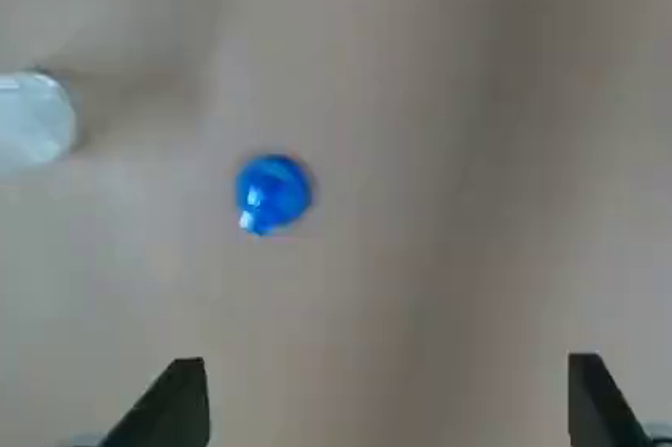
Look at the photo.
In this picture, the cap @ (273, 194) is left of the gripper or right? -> left
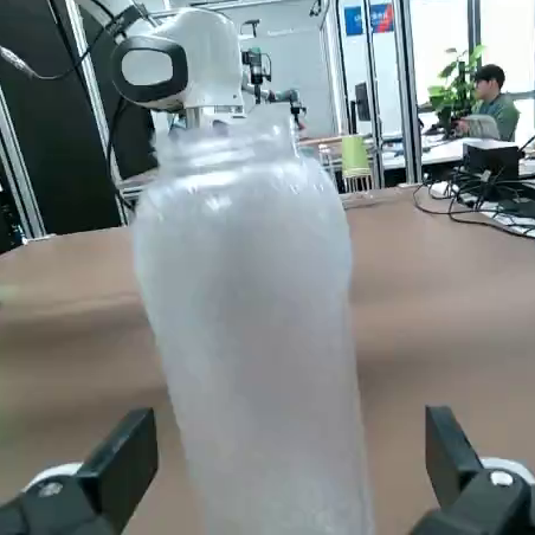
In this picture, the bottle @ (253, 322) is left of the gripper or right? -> left
